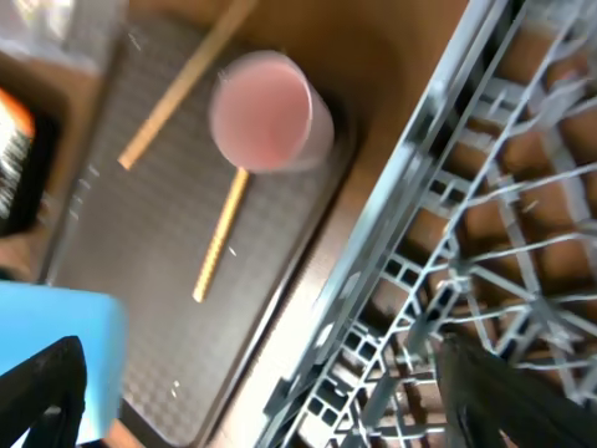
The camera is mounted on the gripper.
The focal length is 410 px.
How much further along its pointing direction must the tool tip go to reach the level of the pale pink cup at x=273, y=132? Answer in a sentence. The pale pink cup at x=273, y=132 lies ahead of the gripper tips, along the gripper axis, by 25.1 cm.
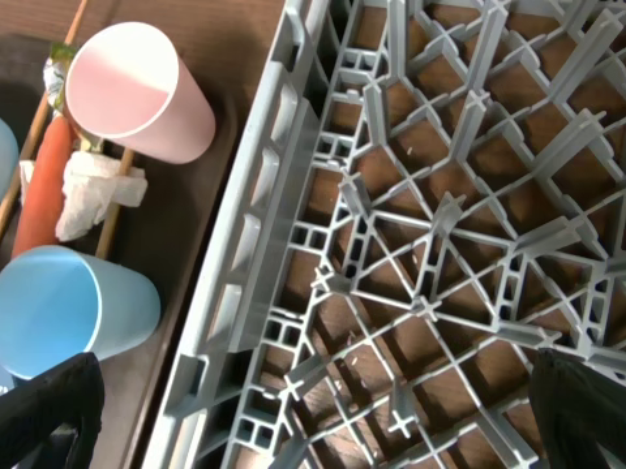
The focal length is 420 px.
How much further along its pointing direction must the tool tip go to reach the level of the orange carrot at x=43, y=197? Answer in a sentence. The orange carrot at x=43, y=197 lies ahead of the gripper tips, along the gripper axis, by 23.2 cm.
